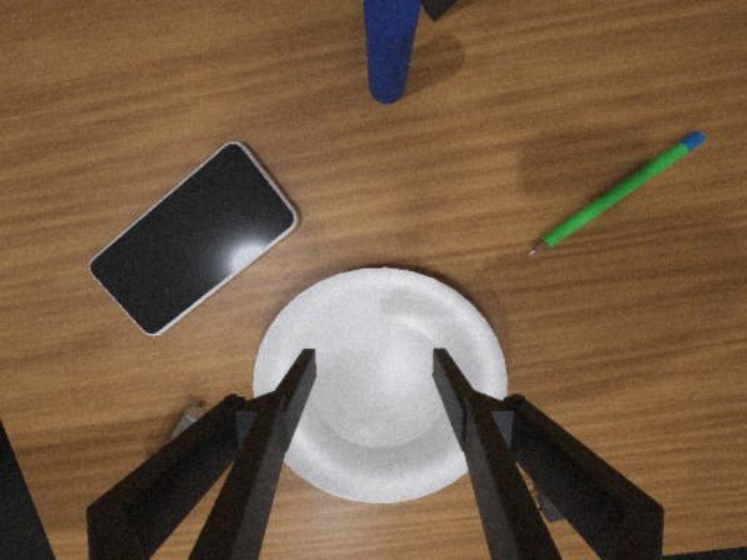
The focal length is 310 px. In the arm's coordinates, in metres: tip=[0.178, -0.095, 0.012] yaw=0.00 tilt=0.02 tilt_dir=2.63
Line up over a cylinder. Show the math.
Cylinder: at (390, 45)
Where the gripper would land: (375, 315)
Gap right in the picture ~ 0.008 m
Gap up in the picture ~ 0.159 m
Picture right, in the arm's axes = (cos(yaw), sin(yaw)) = (cos(0.00), sin(0.00)) = (1.000, 0.000)
Picture up, in the arm's axes = (-sin(yaw), cos(yaw)) = (0.000, 1.000)
Move = gap right * picture right + gap up * picture up = 0.008 * (1.000, 0.000) + 0.159 * (0.000, 1.000) = (0.008, 0.159) m
New position = tip + move = (0.178, -0.095) + (0.008, 0.159) = (0.186, 0.064) m
Distance to move = sqrt(0.008**2 + 0.159**2) = 0.159 m
Lined up before the move (within 0.02 m)? 0.159 >= 0.02, so no
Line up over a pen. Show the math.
Pen: at (620, 191)
Where the gripper would land: (375, 315)
Gap right in the picture ~ 0.179 m
Gap up in the picture ~ 0.095 m
Picture right, in the arm's axes = (cos(yaw), sin(yaw)) = (cos(0.00), sin(0.00)) = (1.000, 0.000)
Picture up, in the arm's axes = (-sin(yaw), cos(yaw)) = (0.000, 1.000)
Move = gap right * picture right + gap up * picture up = 0.179 * (1.000, 0.000) + 0.095 * (0.000, 1.000) = (0.179, 0.095) m
New position = tip + move = (0.178, -0.095) + (0.179, 0.095) = (0.357, 0.000) m
Distance to move = sqrt(0.179**2 + 0.095**2) = 0.203 m
Lined up before the move (within 0.02 m)? 0.203 >= 0.02, so no
